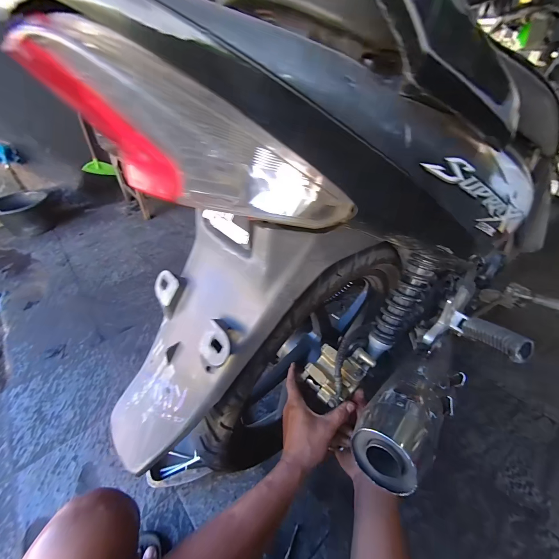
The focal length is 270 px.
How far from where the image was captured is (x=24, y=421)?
760 mm

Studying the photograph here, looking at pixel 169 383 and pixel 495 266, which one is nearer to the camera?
pixel 169 383

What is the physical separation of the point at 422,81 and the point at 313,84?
0.061m

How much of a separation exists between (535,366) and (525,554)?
0.512 metres

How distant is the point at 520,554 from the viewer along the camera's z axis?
55.1 cm

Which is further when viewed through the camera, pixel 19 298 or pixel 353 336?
pixel 19 298

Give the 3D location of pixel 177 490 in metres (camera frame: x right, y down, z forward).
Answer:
(-0.246, 0.507, 0.647)

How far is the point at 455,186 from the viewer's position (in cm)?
21.8

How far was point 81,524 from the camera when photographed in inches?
10.84

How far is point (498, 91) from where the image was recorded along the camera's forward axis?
0.167 meters

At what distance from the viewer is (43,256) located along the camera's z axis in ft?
4.423

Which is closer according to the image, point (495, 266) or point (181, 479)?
point (181, 479)

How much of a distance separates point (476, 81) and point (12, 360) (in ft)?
4.331

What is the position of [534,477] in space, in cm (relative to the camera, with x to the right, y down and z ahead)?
(63.4, 49.4, 67.0)

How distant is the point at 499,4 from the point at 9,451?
162.1 cm

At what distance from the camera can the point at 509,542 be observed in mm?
567

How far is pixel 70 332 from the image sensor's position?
0.994 meters

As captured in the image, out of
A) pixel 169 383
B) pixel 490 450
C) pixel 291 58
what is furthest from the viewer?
pixel 490 450

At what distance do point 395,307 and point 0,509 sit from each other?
98.0cm

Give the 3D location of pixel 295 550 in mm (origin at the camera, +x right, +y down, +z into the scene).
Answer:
(33, 571, 568)

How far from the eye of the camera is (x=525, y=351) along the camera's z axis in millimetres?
413

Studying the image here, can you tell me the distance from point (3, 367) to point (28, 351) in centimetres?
7.3

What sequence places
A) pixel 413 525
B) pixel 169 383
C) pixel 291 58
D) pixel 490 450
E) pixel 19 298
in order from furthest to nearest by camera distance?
pixel 19 298
pixel 490 450
pixel 413 525
pixel 169 383
pixel 291 58
